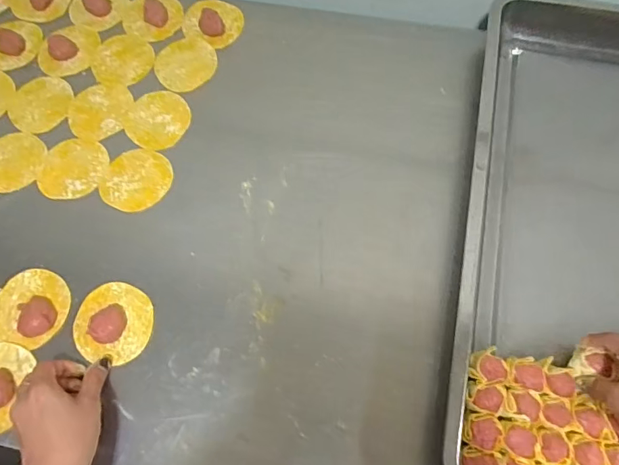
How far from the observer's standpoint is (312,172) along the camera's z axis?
567 millimetres

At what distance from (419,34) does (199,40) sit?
296mm

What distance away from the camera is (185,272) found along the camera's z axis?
0.52 metres

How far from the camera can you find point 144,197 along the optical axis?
0.55 metres

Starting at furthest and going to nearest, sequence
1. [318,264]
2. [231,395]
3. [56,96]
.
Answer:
[56,96] → [318,264] → [231,395]

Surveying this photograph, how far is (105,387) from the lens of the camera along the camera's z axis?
0.47m

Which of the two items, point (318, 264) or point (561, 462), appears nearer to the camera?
point (561, 462)

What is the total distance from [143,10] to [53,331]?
17.22 inches

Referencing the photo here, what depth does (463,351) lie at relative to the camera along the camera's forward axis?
1.422ft

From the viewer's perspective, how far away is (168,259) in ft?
1.72

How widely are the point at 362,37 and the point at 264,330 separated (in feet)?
1.34

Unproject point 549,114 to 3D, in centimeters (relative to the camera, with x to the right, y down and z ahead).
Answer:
(30.5, -15.0, 60.0)

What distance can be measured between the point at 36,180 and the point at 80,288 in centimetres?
15.1

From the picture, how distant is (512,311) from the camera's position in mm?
492

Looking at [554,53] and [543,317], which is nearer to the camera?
[543,317]

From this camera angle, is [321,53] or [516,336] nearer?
[516,336]

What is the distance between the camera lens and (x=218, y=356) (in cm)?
48.4

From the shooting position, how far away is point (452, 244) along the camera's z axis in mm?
523

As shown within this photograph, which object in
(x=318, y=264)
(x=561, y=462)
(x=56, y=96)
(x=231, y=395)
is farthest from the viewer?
(x=56, y=96)

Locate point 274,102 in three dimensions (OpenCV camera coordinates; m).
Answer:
(-0.045, -0.167, 0.610)

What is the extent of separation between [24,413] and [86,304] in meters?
0.12

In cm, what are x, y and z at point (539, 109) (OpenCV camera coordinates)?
(29.2, -15.6, 60.0)

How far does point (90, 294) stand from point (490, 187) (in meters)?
0.46
